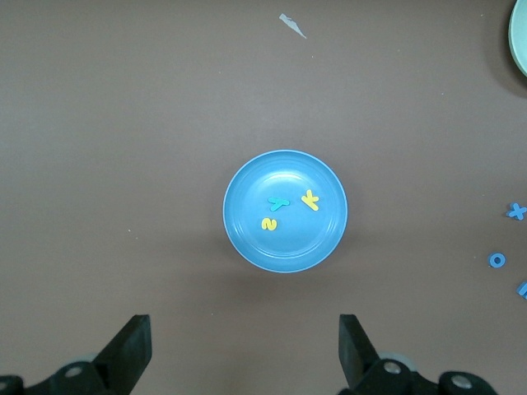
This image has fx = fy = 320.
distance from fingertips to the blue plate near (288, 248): 36.7 cm
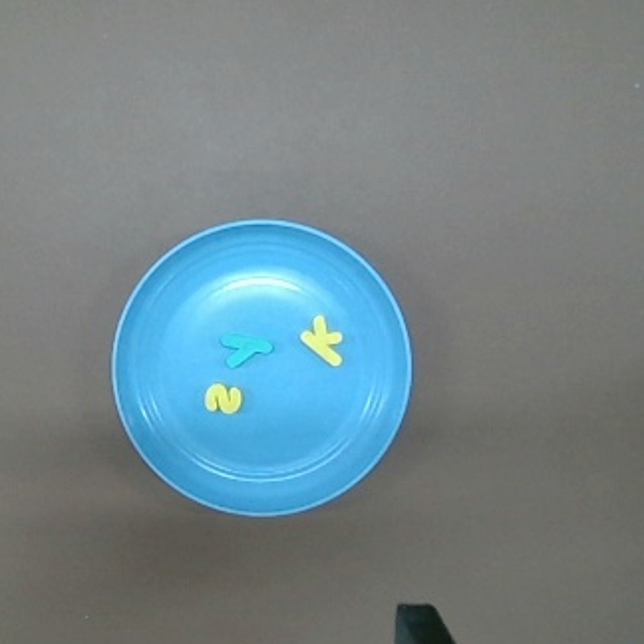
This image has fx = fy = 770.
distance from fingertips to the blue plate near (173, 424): 36.5 cm
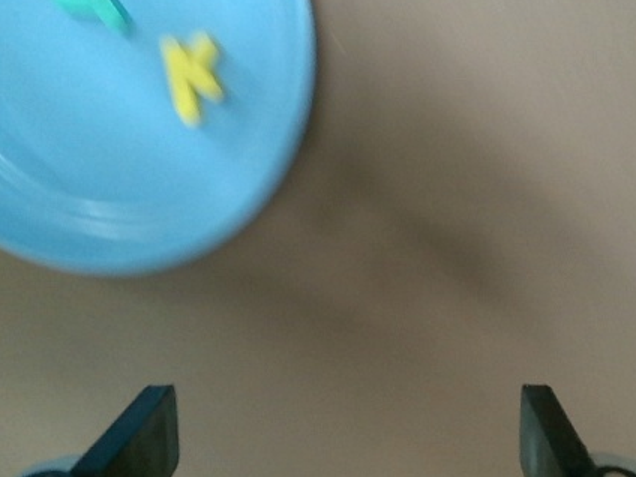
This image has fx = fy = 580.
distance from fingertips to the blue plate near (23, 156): 19.4 cm
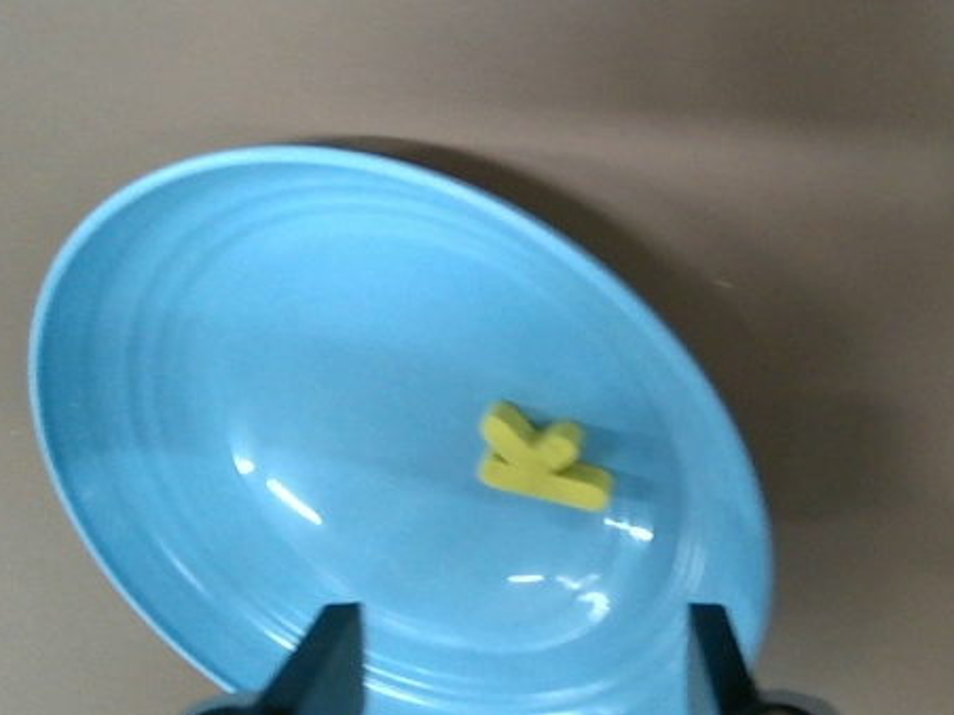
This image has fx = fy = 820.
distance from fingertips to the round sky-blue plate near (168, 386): 12.7 cm
